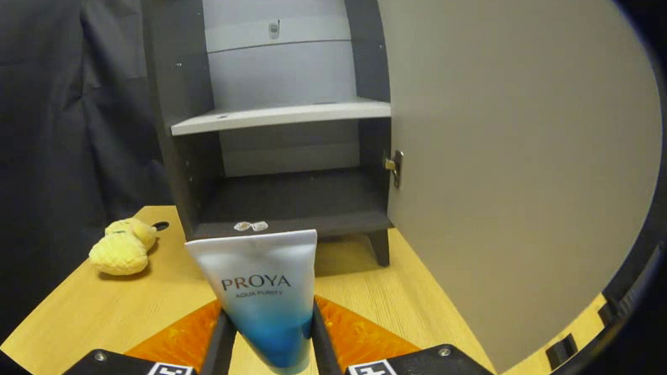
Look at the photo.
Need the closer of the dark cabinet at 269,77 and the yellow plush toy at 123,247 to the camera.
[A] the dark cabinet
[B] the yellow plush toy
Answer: [B]
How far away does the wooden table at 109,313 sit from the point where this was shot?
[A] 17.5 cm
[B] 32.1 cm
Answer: [B]
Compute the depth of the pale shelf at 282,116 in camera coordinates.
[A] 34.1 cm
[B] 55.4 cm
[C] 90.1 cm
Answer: [A]
